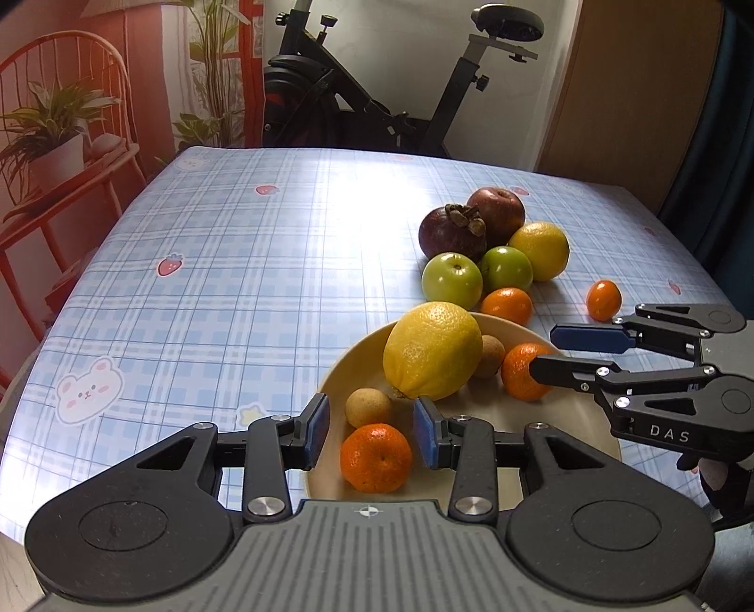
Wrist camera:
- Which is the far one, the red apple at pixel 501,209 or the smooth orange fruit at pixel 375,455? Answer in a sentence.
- Of the two, the red apple at pixel 501,209 and the smooth orange fruit at pixel 375,455, the farther is the red apple.
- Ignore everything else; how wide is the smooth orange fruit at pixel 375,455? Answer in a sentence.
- Edge to edge, the smooth orange fruit at pixel 375,455 spans 35 mm.
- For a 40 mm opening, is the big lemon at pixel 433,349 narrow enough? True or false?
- False
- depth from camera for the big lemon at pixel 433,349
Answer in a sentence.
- The big lemon at pixel 433,349 lies at roughly 184 mm from the camera.
